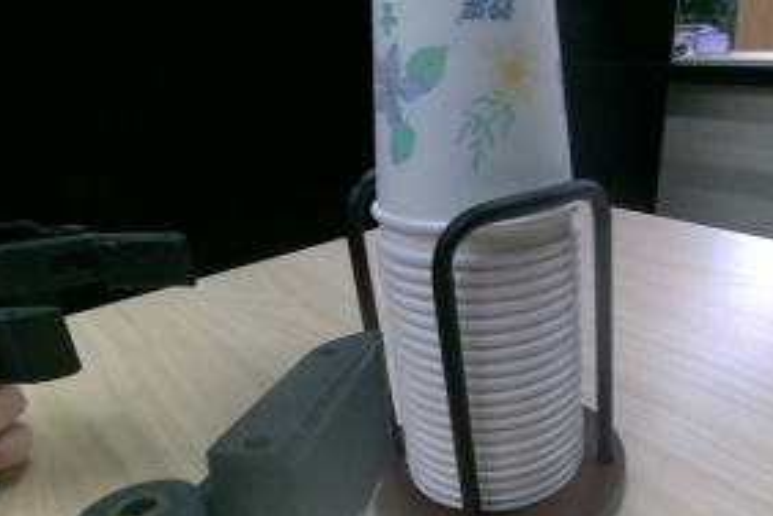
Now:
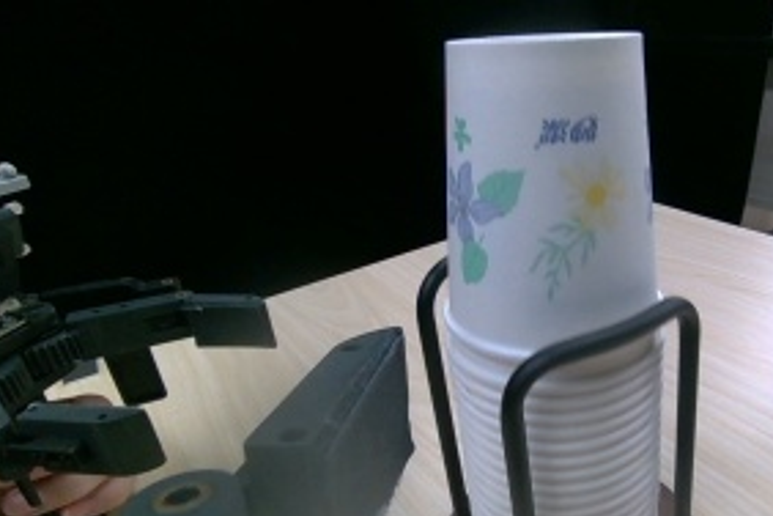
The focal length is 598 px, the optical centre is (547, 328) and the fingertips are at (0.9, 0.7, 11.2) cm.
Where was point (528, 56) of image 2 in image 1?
out of view
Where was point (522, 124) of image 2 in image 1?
[445, 1]
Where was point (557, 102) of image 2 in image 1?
out of view
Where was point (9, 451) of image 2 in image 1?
out of view
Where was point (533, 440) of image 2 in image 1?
[462, 311]
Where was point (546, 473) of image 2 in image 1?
[475, 352]
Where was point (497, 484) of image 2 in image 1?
[429, 373]
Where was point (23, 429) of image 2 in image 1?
out of view
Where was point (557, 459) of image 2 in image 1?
[485, 337]
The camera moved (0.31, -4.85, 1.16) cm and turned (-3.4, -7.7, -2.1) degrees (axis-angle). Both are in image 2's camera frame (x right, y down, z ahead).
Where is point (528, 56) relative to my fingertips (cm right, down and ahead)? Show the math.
Same point in image 1: out of view, so can't triangulate
Depth ≈ 13.7 cm
Right of the camera = (x - centre x) * depth / focal length = (528 - 547) * 13.7 / 598 = -0.4 cm
Down from the camera = (y - centre y) * depth / focal length = (56 - 328) * 13.7 / 598 = -6.2 cm
From the fingertips = (right, down, depth) - fingertips = (-0.4, -6.2, 13.7) - (0.9, 0.7, 11.2) = (-1.3, -6.9, 2.5) cm
Between the fingers? no
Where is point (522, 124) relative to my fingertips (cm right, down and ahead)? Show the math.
Same point in image 1: (445, 1)
Lens distortion: small
Without the rotation = (445, 1) rotated by (3.4, 7.7, 2.1) degrees = (537, -44)
Parallax in y = -44 - 124 = -168 px
Pixels from centre = -44 - 328 = -372 px
Depth = (focal length * move down - pixels from centre * move ahead) / parallax = (598 * (-4.85) - (-372) * 1.16) / (-168) = (-2900.3 - (-431.52)) / (-168) = -2468.78 / (-168) = 14.7 cm
Right of the camera = (x - centre x) * depth / focal length = (522 - 547) * 14.7 / 598 = -0.6 cm
Down from the camera = (y - centre y) * depth / focal length = (124 - 328) * 14.7 / 598 = -5.0 cm
From the fingertips = (right, down, depth) - fingertips = (-0.6, -5.0, 14.7) - (0.9, 0.7, 11.2) = (-1.5, -5.7, 3.5) cm
Between the fingers? no
